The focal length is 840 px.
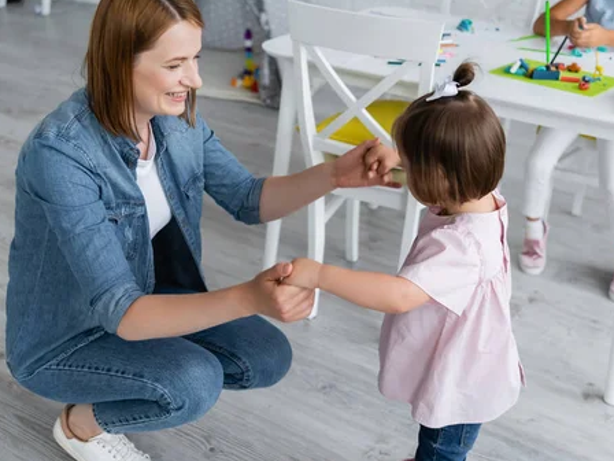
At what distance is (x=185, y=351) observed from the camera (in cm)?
140

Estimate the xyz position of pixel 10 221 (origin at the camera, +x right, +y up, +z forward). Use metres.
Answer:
(-0.90, 0.03, 2.53)

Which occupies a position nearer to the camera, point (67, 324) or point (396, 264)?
point (67, 324)

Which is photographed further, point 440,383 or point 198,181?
point 198,181

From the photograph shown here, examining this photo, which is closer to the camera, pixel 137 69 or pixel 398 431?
pixel 137 69

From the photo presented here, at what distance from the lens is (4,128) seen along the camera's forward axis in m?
3.23

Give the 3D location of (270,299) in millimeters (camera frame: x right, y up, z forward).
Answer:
(-49, -93, 1126)

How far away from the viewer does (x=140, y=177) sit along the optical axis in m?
1.41

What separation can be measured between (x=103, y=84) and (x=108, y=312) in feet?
1.11

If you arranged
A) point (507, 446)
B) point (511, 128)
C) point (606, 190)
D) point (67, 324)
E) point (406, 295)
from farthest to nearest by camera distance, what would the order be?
point (511, 128) > point (606, 190) > point (507, 446) > point (67, 324) > point (406, 295)

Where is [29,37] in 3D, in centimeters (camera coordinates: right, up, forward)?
(-148, 102, 444)

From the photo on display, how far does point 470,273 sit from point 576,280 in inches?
47.4

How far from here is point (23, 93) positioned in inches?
142

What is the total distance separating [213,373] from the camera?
141cm

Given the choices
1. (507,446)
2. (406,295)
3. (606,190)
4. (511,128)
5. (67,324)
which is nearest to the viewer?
(406,295)

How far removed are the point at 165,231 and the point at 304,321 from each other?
0.67m

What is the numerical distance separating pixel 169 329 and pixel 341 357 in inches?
32.0

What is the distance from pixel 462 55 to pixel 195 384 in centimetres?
109

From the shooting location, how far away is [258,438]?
170cm

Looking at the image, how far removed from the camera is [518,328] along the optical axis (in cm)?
208

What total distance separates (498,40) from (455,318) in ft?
3.72

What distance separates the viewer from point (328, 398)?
182cm

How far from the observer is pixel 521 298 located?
7.23 ft
